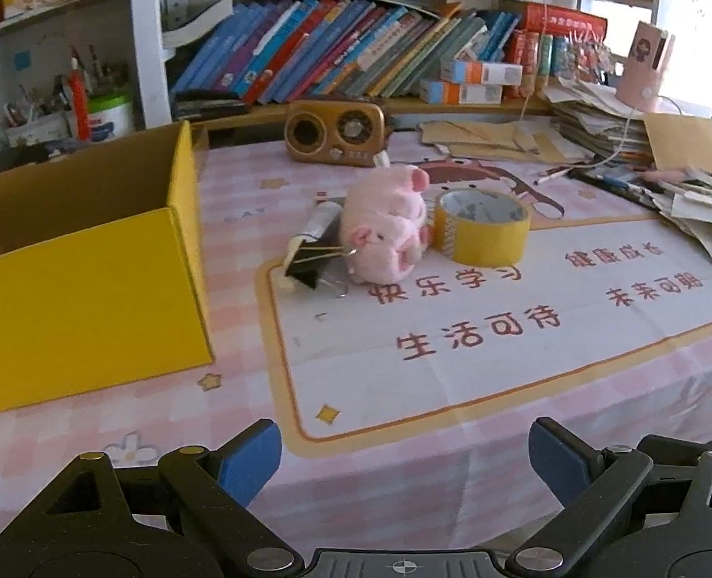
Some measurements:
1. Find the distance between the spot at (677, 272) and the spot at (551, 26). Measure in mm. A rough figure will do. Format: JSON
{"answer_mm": 635}
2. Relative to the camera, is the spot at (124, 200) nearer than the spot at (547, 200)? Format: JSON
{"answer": true}
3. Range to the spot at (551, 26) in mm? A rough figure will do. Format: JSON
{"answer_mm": 755}
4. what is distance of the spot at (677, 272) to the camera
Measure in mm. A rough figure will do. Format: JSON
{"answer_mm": 389}
